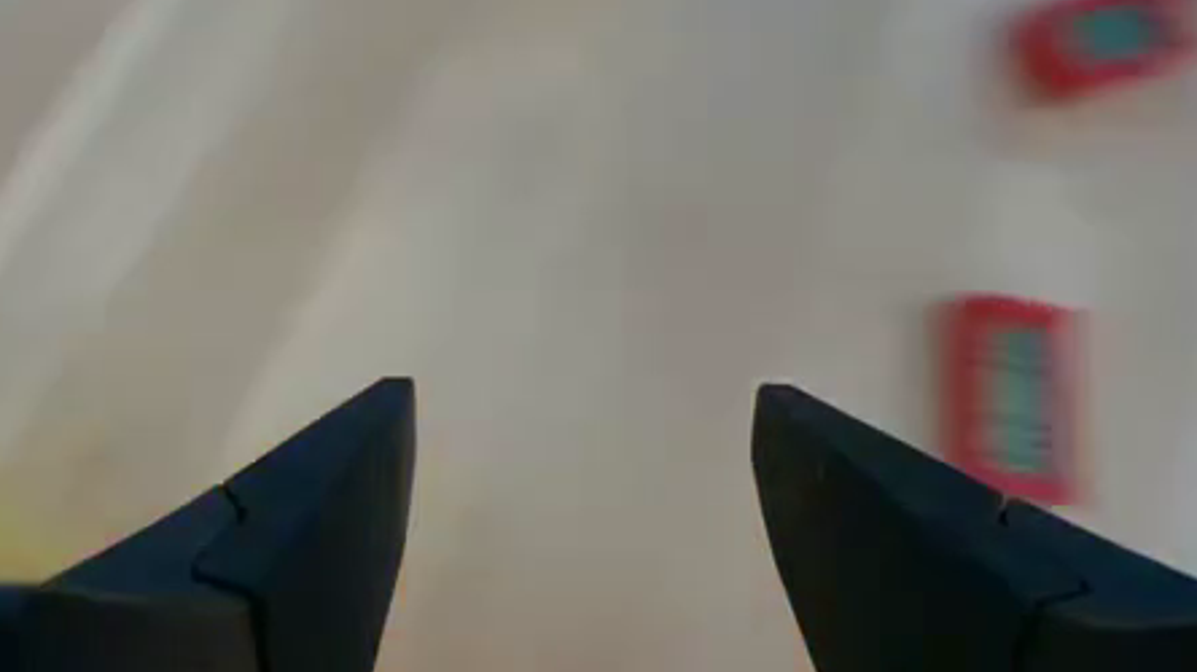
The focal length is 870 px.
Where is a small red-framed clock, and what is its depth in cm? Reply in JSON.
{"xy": [1010, 391], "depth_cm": 27.2}
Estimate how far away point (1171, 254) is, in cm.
30.6
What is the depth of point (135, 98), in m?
0.267
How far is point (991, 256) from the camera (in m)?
0.295
